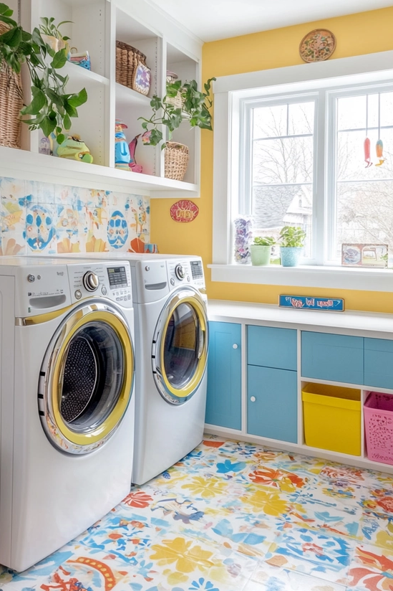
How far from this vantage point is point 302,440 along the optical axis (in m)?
2.71

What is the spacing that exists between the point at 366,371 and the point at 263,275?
3.28 ft

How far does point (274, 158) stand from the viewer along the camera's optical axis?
131 inches

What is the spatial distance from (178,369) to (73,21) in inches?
76.0

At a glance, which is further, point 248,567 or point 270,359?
point 270,359

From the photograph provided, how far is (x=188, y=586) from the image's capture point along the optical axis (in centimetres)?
172

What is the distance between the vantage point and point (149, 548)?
1930mm

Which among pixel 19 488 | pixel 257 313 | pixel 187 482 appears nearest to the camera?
pixel 19 488

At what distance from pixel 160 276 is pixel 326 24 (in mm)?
1935

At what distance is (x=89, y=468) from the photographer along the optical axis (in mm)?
1985

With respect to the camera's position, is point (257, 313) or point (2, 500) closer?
point (2, 500)

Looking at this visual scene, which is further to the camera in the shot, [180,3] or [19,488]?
[180,3]

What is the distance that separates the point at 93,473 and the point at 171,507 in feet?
1.40

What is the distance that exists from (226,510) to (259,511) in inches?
5.7

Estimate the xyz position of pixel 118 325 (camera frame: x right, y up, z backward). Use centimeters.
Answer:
(-33, -12, -208)

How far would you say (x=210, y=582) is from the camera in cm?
173

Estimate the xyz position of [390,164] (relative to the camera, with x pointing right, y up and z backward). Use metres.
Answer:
(1.19, 0.80, -2.98)

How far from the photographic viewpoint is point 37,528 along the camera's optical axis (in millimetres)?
1789

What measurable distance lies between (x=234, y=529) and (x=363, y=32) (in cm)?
277

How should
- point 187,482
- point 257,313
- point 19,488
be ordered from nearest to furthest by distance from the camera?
point 19,488 → point 187,482 → point 257,313

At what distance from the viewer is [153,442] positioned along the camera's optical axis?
2.40m

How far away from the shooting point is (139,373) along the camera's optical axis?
229 cm

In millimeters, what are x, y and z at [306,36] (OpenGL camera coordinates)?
(684, 1617, -3030)
